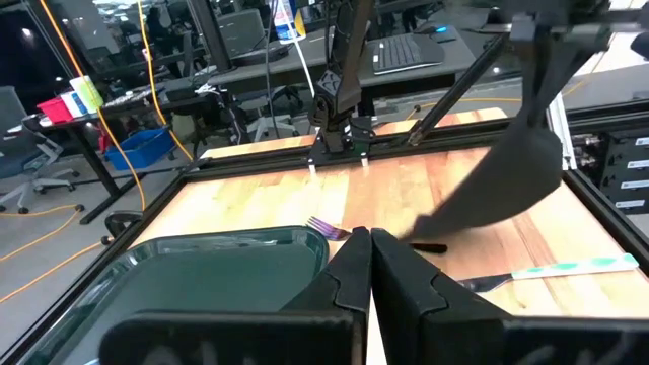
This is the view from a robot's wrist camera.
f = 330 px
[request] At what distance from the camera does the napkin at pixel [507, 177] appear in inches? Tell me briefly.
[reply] Depth: 13.3 inches.
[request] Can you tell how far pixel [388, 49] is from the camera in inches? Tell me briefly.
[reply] I'd say 46.0 inches.
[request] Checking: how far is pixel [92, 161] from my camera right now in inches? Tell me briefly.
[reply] The camera is 126.0 inches from pixel [92, 161].
